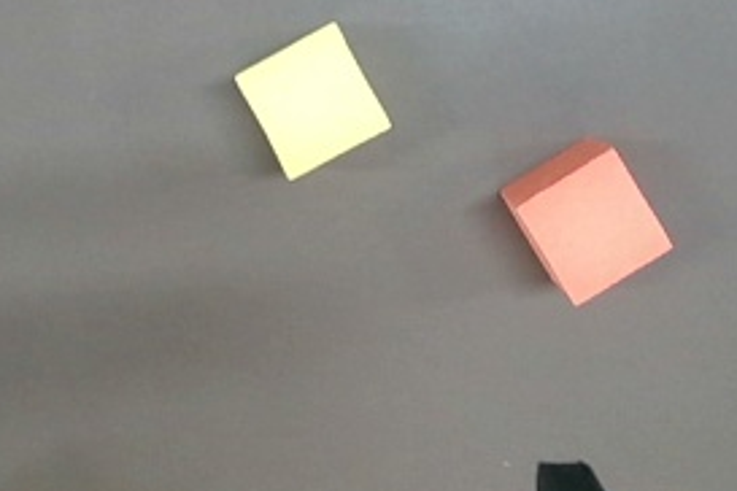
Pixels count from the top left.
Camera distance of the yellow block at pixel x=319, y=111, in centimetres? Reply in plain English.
The estimated depth of the yellow block at pixel x=319, y=111 from the camera is 54.0 cm.

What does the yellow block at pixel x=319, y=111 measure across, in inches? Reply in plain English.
The yellow block at pixel x=319, y=111 is approximately 2.3 in in width.

